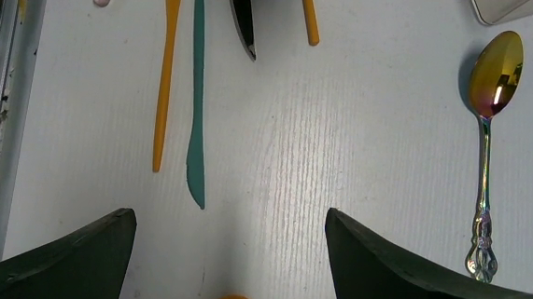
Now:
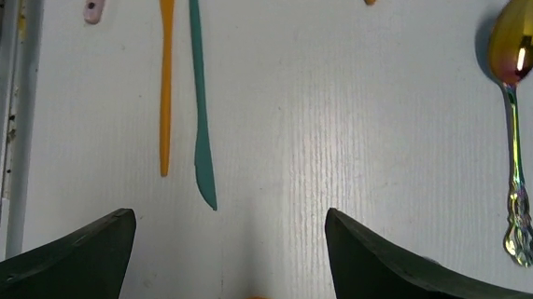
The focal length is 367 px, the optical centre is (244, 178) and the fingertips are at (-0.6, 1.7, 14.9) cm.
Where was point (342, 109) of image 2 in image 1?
[331, 124]
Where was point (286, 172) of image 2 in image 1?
[273, 179]
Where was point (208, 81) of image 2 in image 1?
[206, 83]
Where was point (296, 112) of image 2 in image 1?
[288, 122]
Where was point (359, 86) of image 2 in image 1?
[350, 103]
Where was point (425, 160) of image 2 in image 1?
[403, 179]
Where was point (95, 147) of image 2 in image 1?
[89, 137]
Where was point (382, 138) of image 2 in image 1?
[365, 155]
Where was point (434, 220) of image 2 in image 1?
[406, 235]
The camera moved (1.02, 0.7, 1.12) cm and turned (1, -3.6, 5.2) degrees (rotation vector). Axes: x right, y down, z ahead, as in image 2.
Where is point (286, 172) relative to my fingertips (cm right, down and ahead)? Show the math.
In image 1: (273, 179)
Lens distortion: small
With the camera's turn undone = (273, 179) rotated by (-1, 3.6, -5.2) degrees = (297, 182)
Disparity in x = 297 - 286 = 11 px
Pixels from centre = 297 - 244 = 53 px
Depth = (focal length * move right - pixels from centre * move ahead) / disparity = (367 * 1.02 - 53 * 1.12) / 11 = (374.34 - 59.36) / 11 = 314.98 / 11 = 28.6 cm
Right of the camera = (x - centre x) * depth / focal length = (286 - 244) * 28.6 / 367 = 3.3 cm
Down from the camera = (y - centre y) * depth / focal length = (172 - 178) * 28.6 / 367 = -0.5 cm
Offset = (right, down, depth) - fingertips = (3.3, -0.5, 28.6) - (-0.6, 1.7, 14.9) = (3.9, -2.2, 13.7) cm
Between the fingers? no
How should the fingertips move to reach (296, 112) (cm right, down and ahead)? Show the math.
In image 1: (288, 122)
Lens distortion: small
With the camera's turn undone = (288, 122) rotated by (-1, 3.6, -5.2) degrees = (306, 123)
Disparity in y = 123 - 112 = 11 px
Pixels from centre = 123 - 178 = -55 px
Depth = (focal length * move down - pixels from centre * move ahead) / disparity = (367 * 0.7 - (-55) * 1.12) / 11 = (256.9 - (-61.6)) / 11 = 318.5 / 11 = 29.0 cm
Right of the camera = (x - centre x) * depth / focal length = (296 - 244) * 29.0 / 367 = 4.1 cm
Down from the camera = (y - centre y) * depth / focal length = (112 - 178) * 29.0 / 367 = -5.2 cm
Offset = (right, down, depth) - fingertips = (4.1, -5.2, 29.0) - (-0.6, 1.7, 14.9) = (4.7, -6.9, 14.1) cm
Between the fingers? no
